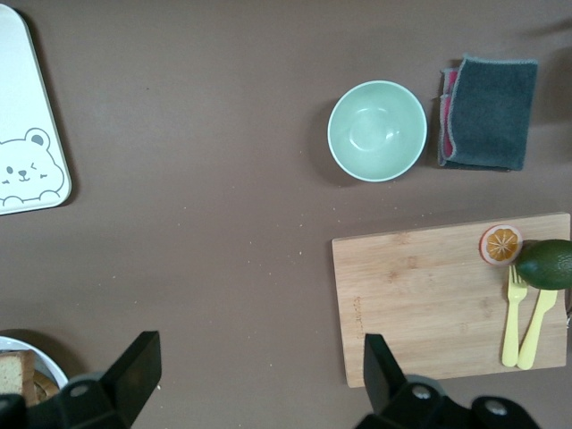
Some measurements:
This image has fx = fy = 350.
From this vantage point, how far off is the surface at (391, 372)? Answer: Roughly 117 millimeters.
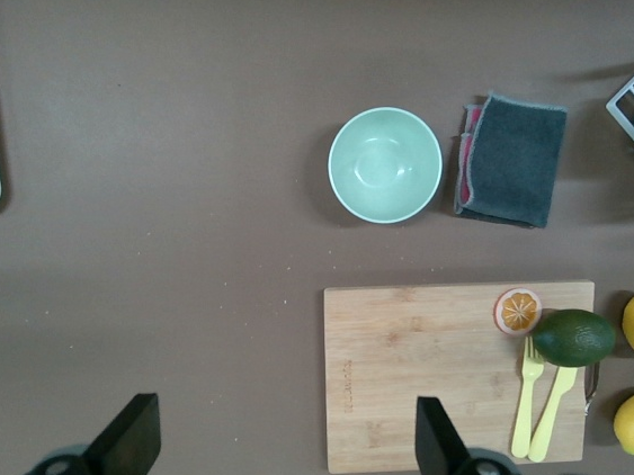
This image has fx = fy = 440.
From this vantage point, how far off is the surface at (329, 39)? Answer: Roughly 492 millimeters.
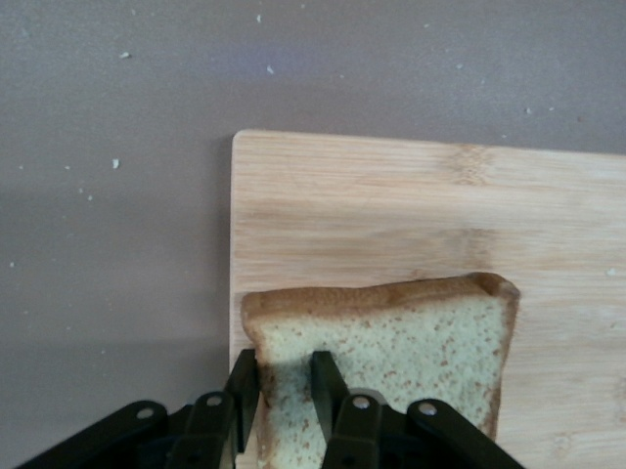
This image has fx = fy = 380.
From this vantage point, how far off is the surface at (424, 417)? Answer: Roughly 106 millimeters.
